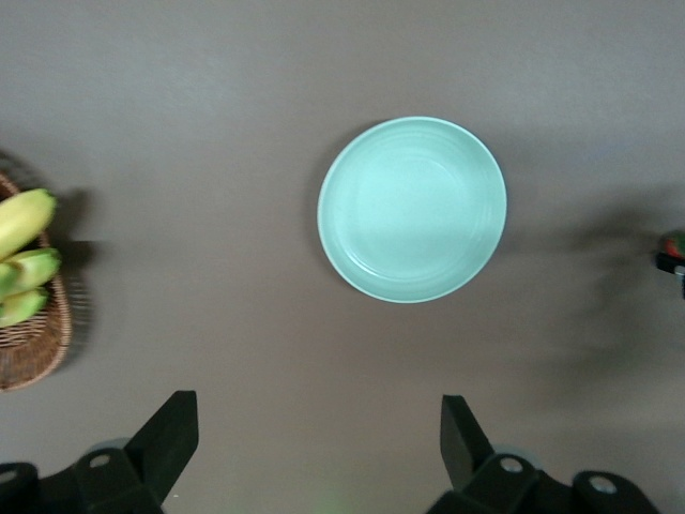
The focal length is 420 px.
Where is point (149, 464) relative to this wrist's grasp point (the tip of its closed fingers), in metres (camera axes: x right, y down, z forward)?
(-0.045, -0.006, -0.049)

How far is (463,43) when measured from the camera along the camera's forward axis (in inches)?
16.01

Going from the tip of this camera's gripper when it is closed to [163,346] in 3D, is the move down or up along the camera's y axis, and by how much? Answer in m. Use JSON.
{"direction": "down", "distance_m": 0.040}

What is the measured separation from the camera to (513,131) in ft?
1.43

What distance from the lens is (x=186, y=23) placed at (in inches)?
15.26

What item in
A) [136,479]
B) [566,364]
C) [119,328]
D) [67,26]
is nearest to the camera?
[136,479]

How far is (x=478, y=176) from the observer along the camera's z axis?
43.8 cm

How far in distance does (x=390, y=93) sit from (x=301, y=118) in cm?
9.3

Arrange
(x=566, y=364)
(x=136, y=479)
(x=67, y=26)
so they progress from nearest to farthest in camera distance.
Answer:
(x=136, y=479) < (x=67, y=26) < (x=566, y=364)

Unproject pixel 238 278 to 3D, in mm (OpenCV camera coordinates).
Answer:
(-123, 20, 475)

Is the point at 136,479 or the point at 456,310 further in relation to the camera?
the point at 456,310

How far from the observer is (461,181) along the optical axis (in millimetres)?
446

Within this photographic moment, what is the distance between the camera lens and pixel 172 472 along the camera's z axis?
13.0 cm

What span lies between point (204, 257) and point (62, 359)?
8.82 inches

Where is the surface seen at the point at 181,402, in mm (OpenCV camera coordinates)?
(-55, 47, 139)

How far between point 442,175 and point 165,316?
13.98 inches

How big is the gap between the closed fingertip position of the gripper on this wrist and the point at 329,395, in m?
0.39

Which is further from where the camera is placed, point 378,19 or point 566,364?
point 566,364

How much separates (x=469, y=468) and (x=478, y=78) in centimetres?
40.1

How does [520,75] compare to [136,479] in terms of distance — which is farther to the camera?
[520,75]

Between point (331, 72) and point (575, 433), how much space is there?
22.48 inches

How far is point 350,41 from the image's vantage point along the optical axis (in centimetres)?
40.1

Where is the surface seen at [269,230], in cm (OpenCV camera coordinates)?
(-8.5, -3.4, 45.9)

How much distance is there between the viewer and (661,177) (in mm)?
462

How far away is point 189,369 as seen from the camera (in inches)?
20.13

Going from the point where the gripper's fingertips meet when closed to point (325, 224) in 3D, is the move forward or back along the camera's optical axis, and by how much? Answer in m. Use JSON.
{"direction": "forward", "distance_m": 0.276}

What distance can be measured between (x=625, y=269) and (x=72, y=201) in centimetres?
63.6
